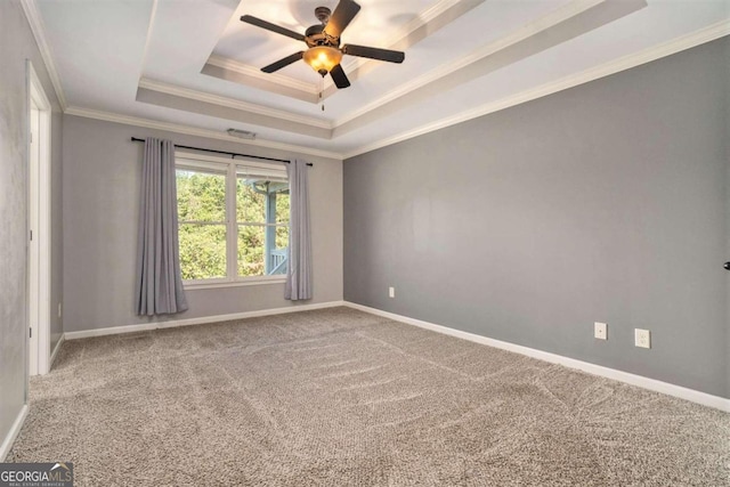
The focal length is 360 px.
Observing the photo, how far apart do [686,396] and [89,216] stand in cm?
525

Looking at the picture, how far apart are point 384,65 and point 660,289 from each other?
8.81 ft

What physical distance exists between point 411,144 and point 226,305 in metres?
3.06

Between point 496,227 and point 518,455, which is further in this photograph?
point 496,227

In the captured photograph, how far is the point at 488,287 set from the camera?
3.54 meters

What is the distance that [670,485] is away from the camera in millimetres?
1488

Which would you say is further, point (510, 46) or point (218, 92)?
point (218, 92)

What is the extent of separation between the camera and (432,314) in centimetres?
412

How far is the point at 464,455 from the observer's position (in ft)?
5.51

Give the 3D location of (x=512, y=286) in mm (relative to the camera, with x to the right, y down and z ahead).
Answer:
(1371, 402, 3336)

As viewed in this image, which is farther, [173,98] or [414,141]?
[414,141]

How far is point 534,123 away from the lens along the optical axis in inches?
124

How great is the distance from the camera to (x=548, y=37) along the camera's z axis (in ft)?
8.11

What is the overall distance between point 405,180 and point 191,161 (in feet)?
8.60

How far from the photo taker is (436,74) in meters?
3.25

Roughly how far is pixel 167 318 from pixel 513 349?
3.73 m

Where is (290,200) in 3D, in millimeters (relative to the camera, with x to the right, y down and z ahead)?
(-1035, -601, 4980)

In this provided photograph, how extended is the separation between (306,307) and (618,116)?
4.13m

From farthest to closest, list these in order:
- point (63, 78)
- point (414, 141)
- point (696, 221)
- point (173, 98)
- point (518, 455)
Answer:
point (414, 141) → point (173, 98) → point (63, 78) → point (696, 221) → point (518, 455)

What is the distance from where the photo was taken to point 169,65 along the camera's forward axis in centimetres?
309

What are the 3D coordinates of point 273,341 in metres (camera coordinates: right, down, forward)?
(-0.92, 0.98, 3.60)

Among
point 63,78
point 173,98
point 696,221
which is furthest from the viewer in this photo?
point 173,98

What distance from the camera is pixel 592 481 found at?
150 centimetres
